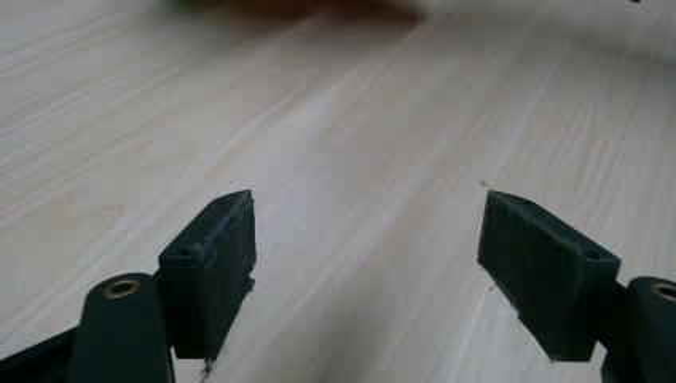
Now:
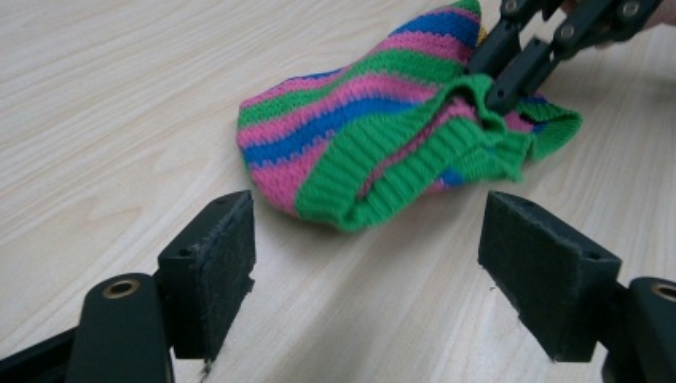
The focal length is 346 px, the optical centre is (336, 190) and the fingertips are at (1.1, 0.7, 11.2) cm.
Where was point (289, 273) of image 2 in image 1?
[285, 277]
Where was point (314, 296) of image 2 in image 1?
[313, 302]
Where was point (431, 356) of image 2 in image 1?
[440, 369]
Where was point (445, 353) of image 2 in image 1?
[455, 364]
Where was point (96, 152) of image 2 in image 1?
[76, 143]
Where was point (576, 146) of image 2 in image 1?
[595, 137]
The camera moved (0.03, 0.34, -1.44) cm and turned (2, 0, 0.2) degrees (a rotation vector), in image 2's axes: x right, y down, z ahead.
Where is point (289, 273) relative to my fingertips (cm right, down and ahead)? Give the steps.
Same point in image 1: (285, 277)
Lens distortion: small
Without the rotation = (285, 277) rotated by (-2, 0, -0.2) degrees = (285, 290)
Shift in y = 290 - 273 = 17 px
Pixels from centre = 290 - 190 = 100 px
Depth = (focal length · move down - pixels from centre · move ahead) / shift = (346 · 0.34 - 100 · (-1.44)) / 17 = (117.64 - (-144)) / 17 = 261.64 / 17 = 15.4 cm
Right of the camera = (x - centre x) · depth / focal length = (289 - 336) · 15.4 / 346 = -2.1 cm
Down from the camera = (y - centre y) · depth / focal length = (273 - 190) · 15.4 / 346 = 3.7 cm
From the fingertips = (right, down, depth) - fingertips = (-2.1, 3.7, 15.4) - (1.1, 0.7, 11.2) = (-3.2, 3.0, 4.2) cm
Between the fingers? no
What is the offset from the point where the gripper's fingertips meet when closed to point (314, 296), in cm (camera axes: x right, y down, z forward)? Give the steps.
Same point in image 1: (313, 302)
Lens distortion: small
Without the rotation = (313, 302) rotated by (-2, 0, -0.2) degrees = (313, 316)
Shift in y = 316 - 296 = 20 px
Pixels from centre = 316 - 190 = 126 px
Depth = (focal length · move down - pixels from centre · move ahead) / shift = (346 · 0.34 - 126 · (-1.44)) / 20 = (117.64 - (-181.44)) / 20 = 299.08 / 20 = 15.0 cm
Right of the camera = (x - centre x) · depth / focal length = (314 - 336) · 15.0 / 346 = -1.0 cm
Down from the camera = (y - centre y) · depth / focal length = (296 - 190) · 15.0 / 346 = 4.6 cm
From the fingertips = (right, down, depth) - fingertips = (-1.0, 4.6, 15.0) - (1.1, 0.7, 11.2) = (-2.1, 3.9, 3.8) cm
Between the fingers? no
